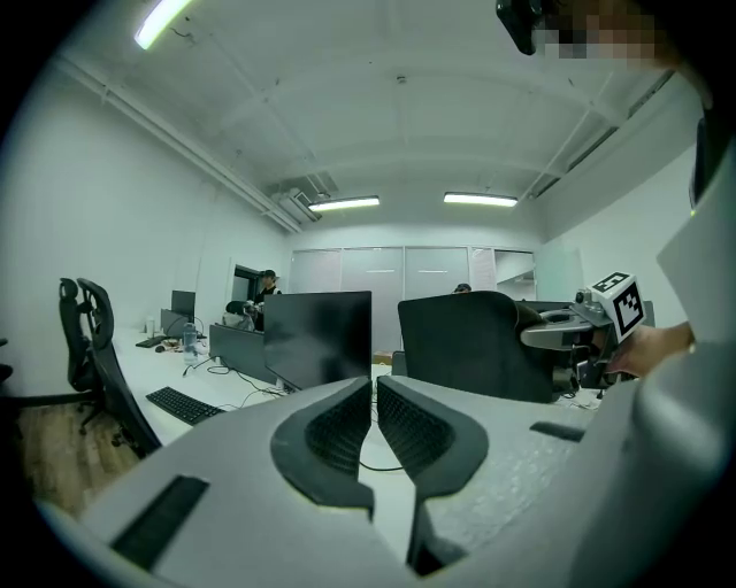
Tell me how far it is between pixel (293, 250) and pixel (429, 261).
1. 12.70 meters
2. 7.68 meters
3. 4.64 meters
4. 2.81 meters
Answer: 4
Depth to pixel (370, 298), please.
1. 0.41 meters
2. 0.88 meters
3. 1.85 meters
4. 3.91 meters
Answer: 1
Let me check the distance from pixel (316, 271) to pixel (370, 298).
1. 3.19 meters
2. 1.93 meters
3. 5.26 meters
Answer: 1
